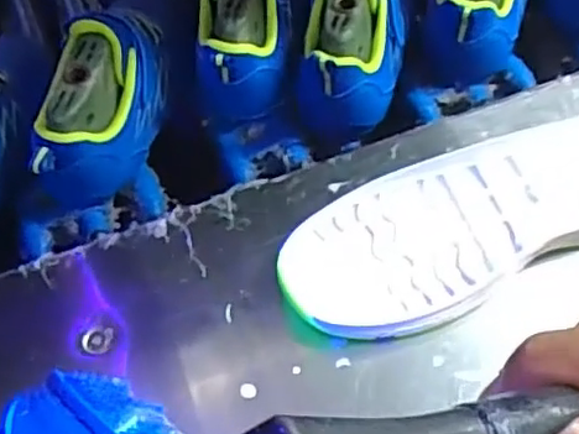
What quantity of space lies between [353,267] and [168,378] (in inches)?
4.47

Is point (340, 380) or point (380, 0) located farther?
point (380, 0)

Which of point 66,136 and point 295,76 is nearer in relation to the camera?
point 66,136

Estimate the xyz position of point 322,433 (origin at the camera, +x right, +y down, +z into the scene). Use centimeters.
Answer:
(0.5, 3.3, 11.6)

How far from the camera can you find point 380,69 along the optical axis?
0.49 meters

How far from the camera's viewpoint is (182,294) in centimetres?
41.6

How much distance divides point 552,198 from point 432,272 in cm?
8.4

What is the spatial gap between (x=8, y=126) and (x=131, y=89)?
84 millimetres

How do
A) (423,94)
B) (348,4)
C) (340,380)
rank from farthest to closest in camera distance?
(423,94), (348,4), (340,380)

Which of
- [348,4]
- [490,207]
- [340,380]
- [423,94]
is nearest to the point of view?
[340,380]

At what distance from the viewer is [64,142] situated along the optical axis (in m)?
0.44

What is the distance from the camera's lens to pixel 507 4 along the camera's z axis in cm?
51.3

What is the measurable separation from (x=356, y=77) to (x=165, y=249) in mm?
161

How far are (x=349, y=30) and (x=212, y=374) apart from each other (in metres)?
0.23

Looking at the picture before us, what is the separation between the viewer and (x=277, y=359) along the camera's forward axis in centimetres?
39.1

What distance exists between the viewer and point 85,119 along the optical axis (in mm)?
453

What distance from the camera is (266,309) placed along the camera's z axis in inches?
16.04

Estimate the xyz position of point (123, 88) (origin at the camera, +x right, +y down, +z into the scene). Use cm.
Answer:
(-10.4, -8.1, 47.5)

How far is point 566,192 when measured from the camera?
1.402ft

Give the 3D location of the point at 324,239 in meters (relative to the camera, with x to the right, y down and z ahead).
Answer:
(0.020, 0.012, 0.421)

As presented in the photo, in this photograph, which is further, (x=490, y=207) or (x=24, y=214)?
(x=24, y=214)

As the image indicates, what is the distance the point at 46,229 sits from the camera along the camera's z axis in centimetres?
49.0

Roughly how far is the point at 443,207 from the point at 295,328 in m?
0.11
